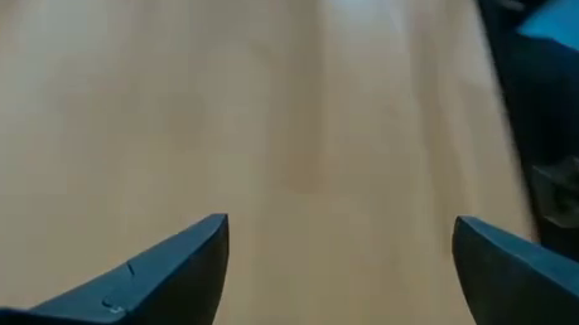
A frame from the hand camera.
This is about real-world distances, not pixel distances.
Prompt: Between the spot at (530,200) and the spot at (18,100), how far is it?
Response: Roughly 40.7 centimetres

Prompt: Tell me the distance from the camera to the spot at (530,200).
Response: Roughly 35.7 centimetres

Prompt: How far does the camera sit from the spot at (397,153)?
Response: Roughly 33.7 centimetres

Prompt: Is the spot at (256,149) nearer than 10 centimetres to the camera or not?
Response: No

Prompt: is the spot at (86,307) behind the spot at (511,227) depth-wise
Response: No

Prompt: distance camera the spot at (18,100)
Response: Roughly 26.5 centimetres

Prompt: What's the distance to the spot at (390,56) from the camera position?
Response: Roughly 38.1 centimetres

